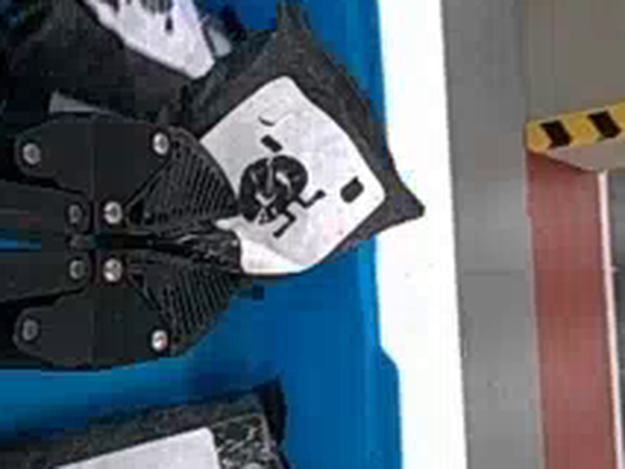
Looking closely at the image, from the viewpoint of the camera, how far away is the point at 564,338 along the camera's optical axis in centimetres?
258.9

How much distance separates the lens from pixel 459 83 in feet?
6.612

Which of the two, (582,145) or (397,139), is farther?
(582,145)

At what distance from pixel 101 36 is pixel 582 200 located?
297.4 cm

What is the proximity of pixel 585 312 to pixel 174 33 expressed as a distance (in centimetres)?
287.4

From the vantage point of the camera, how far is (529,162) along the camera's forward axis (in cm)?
249.6

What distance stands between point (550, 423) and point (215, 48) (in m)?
2.513

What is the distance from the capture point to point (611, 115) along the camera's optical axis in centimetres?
209.9

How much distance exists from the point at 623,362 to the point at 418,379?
3.119 m

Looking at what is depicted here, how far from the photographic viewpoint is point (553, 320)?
2525 millimetres

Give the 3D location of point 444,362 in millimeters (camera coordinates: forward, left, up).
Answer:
(474, -100, -97)

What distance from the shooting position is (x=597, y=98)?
2124mm

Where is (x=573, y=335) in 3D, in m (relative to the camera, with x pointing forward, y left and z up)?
(2.662, -1.150, -0.451)

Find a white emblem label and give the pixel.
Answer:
[277, 183]

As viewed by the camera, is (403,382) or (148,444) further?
(403,382)

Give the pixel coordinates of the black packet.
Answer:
[312,54]

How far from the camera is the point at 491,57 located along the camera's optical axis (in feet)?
7.185

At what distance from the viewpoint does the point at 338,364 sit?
305 millimetres
